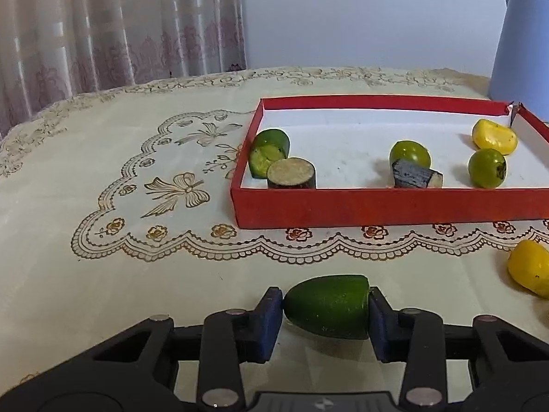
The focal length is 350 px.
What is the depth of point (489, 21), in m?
0.99
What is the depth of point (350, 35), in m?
1.14
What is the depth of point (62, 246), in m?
0.22
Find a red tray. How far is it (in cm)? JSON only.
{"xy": [347, 137], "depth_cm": 35.6}
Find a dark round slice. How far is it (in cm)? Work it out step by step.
Position in the image: (293, 172)
Endpoints: (267, 172), (315, 172)
Size in pixels = 315 - 267 = 48 px
True size: about 3.3 cm
Depth = focal length * true size / size in pixels = 350 * 3.3 / 48 = 24.1 cm
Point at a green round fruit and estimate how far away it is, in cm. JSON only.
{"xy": [487, 166], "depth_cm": 26.6}
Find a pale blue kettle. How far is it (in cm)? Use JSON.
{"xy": [538, 61], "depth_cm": 41.3}
